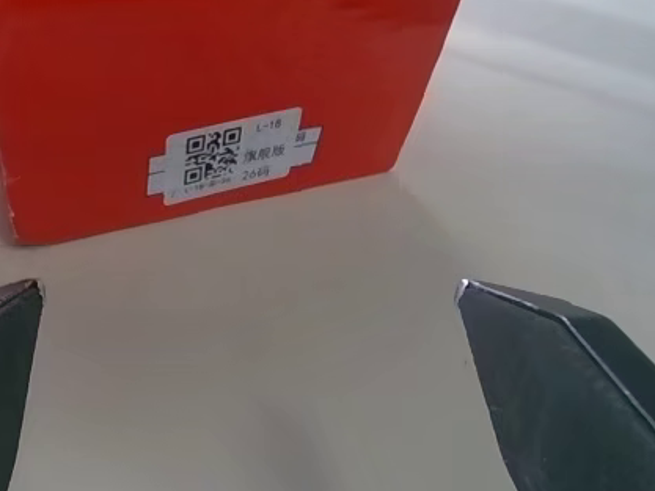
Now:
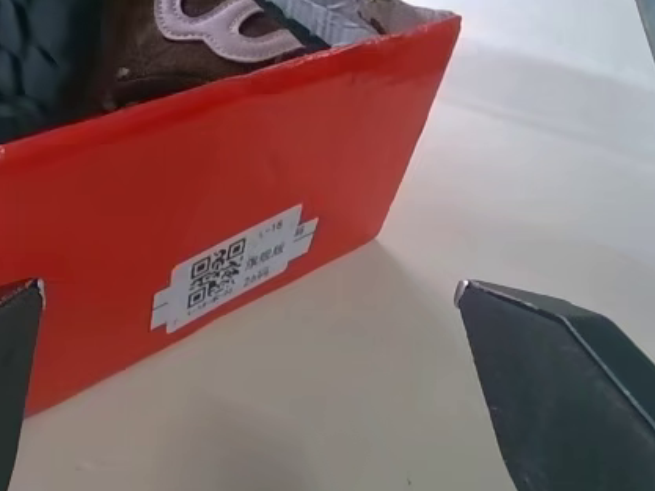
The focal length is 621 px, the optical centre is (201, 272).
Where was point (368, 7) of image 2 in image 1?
out of view
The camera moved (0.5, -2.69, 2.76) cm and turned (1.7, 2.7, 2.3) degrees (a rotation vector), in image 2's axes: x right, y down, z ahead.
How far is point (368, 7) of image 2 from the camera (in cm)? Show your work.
Same point in image 1: out of view, so can't triangulate
Depth by eye ≈ 15.0 cm
